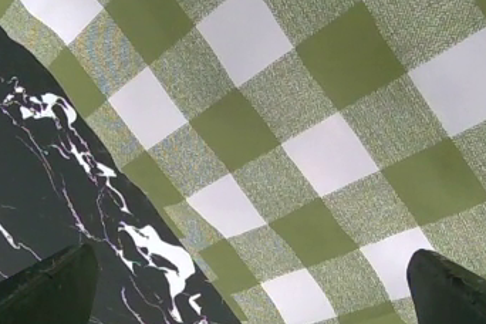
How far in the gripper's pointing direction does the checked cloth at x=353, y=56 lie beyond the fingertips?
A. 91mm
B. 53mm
B
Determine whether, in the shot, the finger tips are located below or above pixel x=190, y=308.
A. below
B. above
B
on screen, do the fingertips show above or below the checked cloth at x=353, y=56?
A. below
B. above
A
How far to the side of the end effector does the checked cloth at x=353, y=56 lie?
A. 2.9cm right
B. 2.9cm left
A
